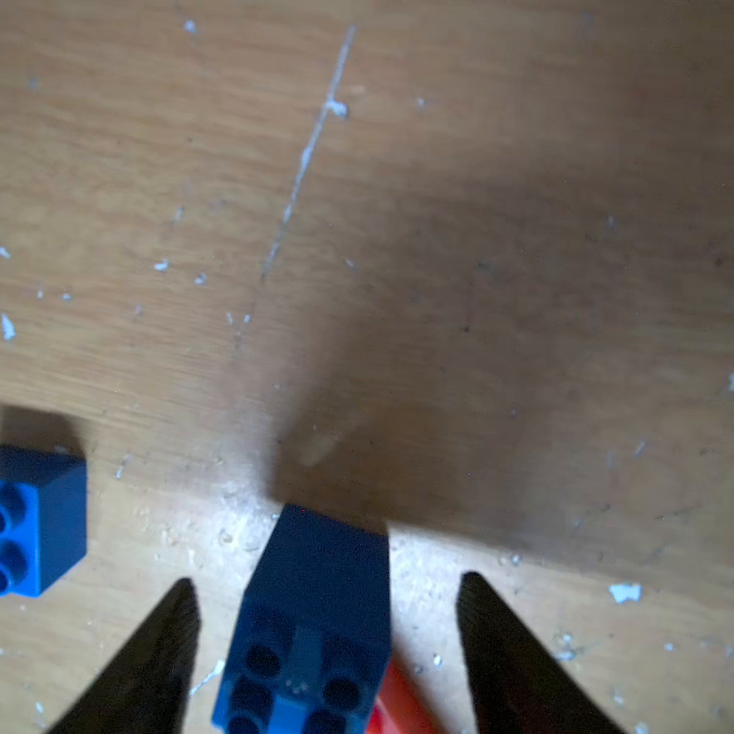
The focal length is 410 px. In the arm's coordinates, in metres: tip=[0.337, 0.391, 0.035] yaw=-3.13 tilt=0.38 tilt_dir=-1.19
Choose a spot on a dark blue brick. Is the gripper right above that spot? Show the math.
Dark blue brick: pixel (312, 611)
Spot straight below the gripper: (320, 598)
Offset right in the picture ≈ 0.000 m
Offset up in the picture ≈ 0.004 m
Picture right, in the arm's axes = (cos(yaw), sin(yaw)) = (cos(-3.13), sin(-3.13)) = (-1.000, -0.012)
Picture up, in the arm's axes = (-sin(yaw), cos(yaw)) = (0.012, -1.000)
Move = offset right · picture right + offset up · picture up = 0.000 · (-1.000, -0.012) + 0.004 · (0.012, -1.000) = (0.000, -0.004) m
Goal = tip + move = (0.337, 0.391) + (0.000, -0.004) = (0.337, 0.387) m
Distance to move = √(0.000² + (-0.004)²) = 0.004 m
Lined up (within 0.02 m)? 0.004 < 0.02, so yes
